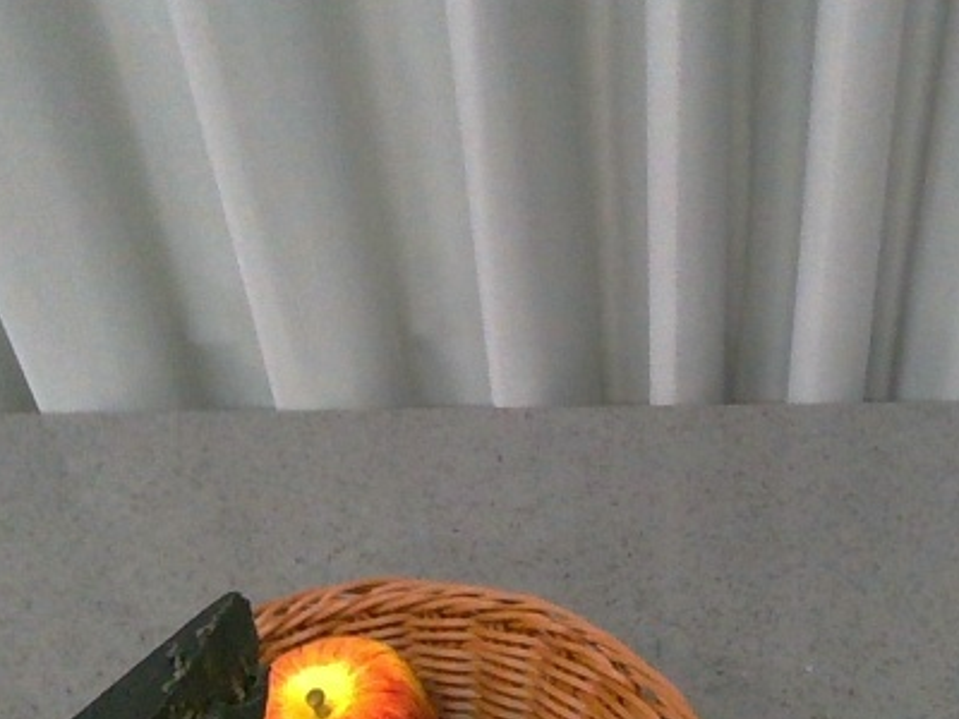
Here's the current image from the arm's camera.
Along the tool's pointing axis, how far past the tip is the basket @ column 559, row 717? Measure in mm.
166 mm
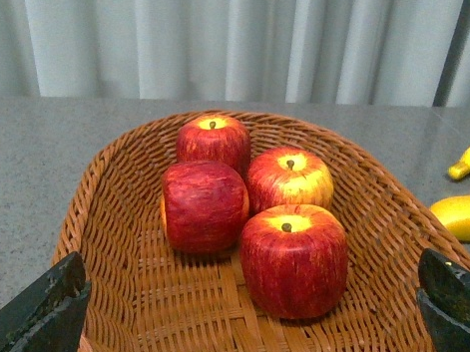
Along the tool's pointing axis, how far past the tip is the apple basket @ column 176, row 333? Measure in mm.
85 mm
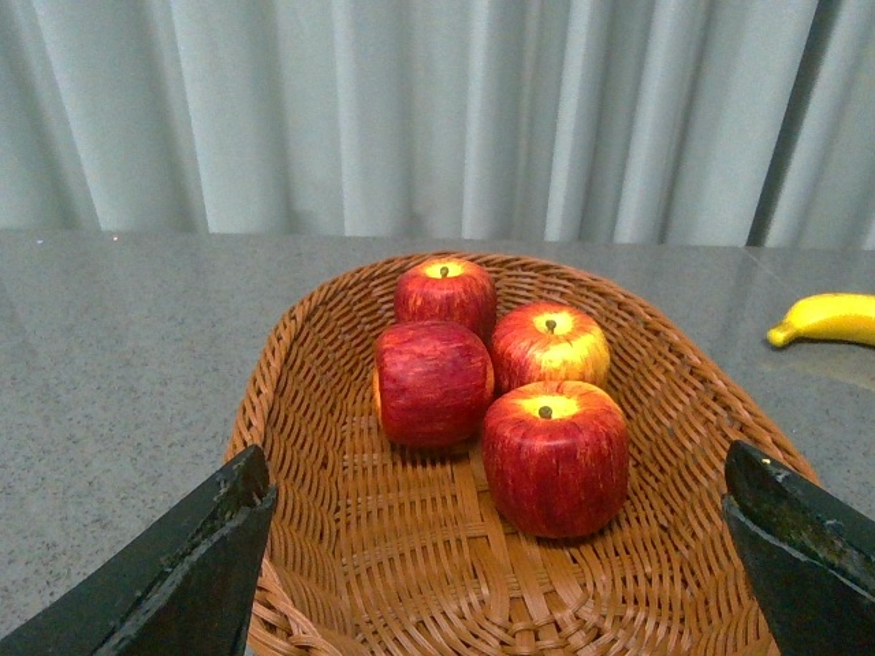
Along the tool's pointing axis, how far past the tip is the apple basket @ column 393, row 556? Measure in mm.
86 mm
